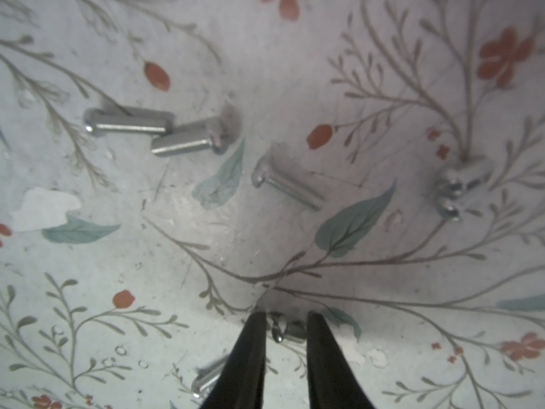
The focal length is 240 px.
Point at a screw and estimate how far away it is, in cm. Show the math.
Position in the image: (265, 174)
Edges: (255, 167), (314, 210)
Span in the image = sqrt((314 - 255)**2 + (210 - 167)**2) = 73 px
Actual span ~ 2.4 cm
Depth = focal length * actual span / span in the image = 240 * 2.4 / 73 = 7.9 cm
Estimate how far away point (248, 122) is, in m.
0.073
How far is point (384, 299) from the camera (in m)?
0.094
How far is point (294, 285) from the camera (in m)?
0.094
